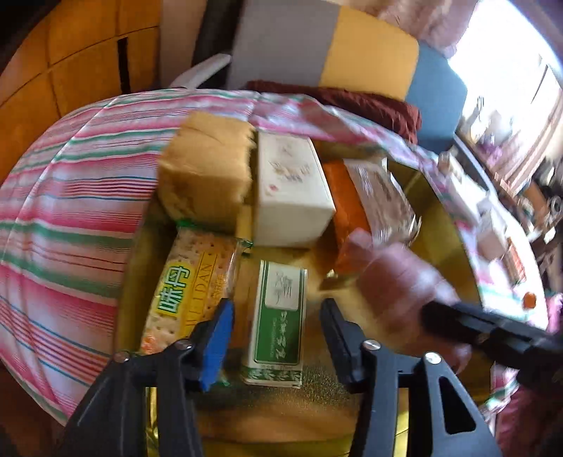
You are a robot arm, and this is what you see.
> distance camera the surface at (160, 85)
86.0 centimetres
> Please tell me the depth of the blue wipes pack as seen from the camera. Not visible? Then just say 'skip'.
skip
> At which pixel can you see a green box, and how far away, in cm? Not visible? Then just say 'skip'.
(278, 316), 11.4 centimetres
